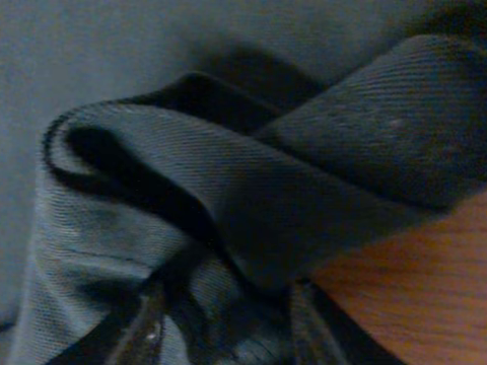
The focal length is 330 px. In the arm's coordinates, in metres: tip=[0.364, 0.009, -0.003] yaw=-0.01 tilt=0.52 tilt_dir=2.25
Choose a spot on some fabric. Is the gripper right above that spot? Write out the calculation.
Fabric: pixel (204, 193)
Going straight down, the gripper lands at: (226, 301)
Gap right in the picture ≈ 0.000 m
Gap up in the picture ≈ 0.033 m
Picture right, in the arm's axes = (cos(yaw), sin(yaw)) = (cos(-0.01), sin(-0.01)) = (1.000, -0.010)
Picture up, in the arm's axes = (-sin(yaw), cos(yaw)) = (0.010, 1.000)
Move = gap right × picture right + gap up × picture up = 0.000 × (1.000, -0.010) + 0.033 × (0.010, 1.000) = (0.000, 0.033) m
Target = tip + move = (0.364, 0.009) + (0.000, 0.033) = (0.364, 0.042) m
Distance to move = √(0.000² + 0.033²) = 0.033 m
Lined up (within 0.02 m)? 0.033 ≥ 0.02, so no
